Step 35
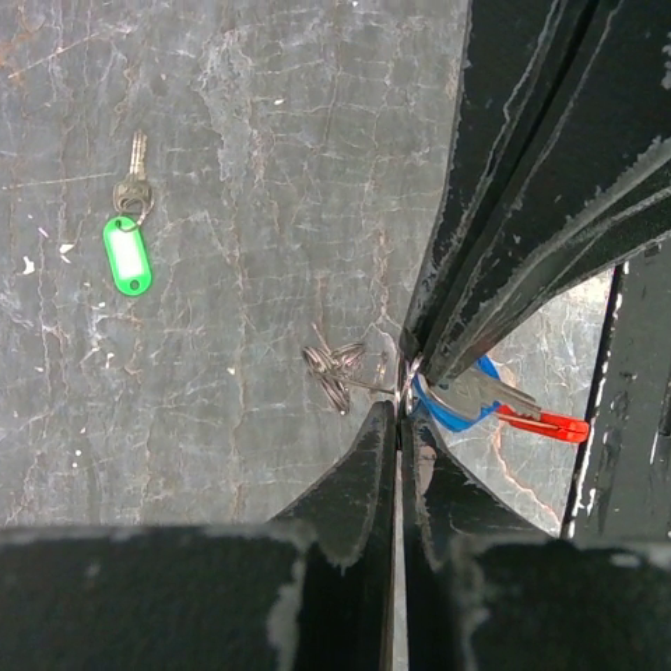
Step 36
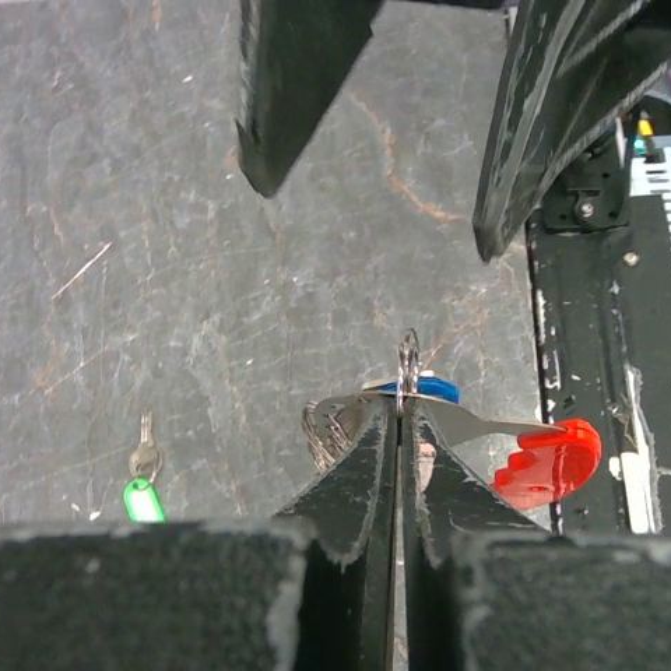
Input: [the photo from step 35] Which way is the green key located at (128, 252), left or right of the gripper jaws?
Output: left
